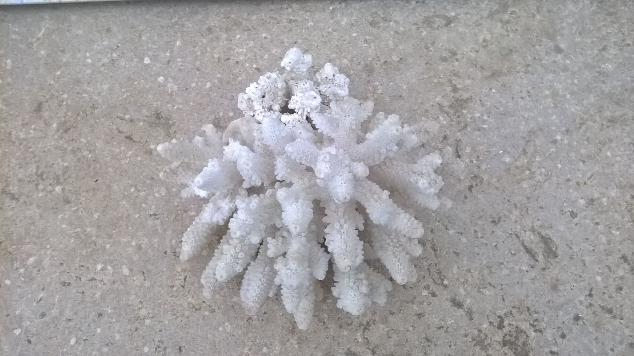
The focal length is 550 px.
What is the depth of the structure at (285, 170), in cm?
27.9
